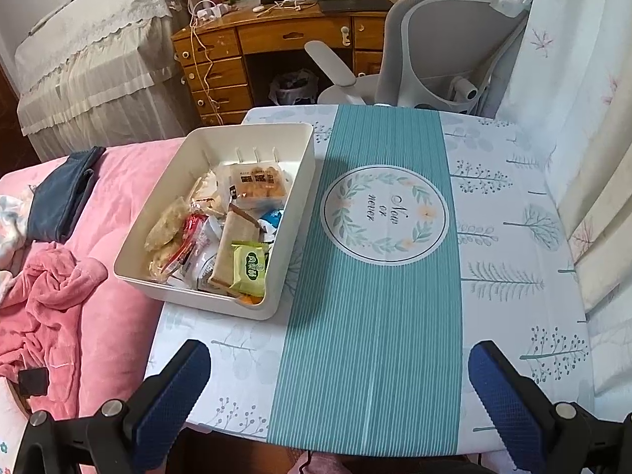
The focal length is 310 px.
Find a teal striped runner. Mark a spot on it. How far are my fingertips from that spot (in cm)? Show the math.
Where the fingertips would meet: pixel (335, 336), depth ≈ 13.1 cm
Teal striped runner: pixel (369, 369), depth ≈ 35.8 cm
Ahead = object depth − fingertip depth = 35.8 − 13.1 = 22.7 cm
Right of the fingertips ≈ 4.1 cm
Down from the fingertips ≈ 10.4 cm
Total distance = √(ahead² + right² + down²) = √(22.7² + 4.1² + 10.4²) = 25.3 cm
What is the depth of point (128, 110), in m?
1.236
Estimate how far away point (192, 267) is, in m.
0.369
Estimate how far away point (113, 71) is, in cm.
102.7
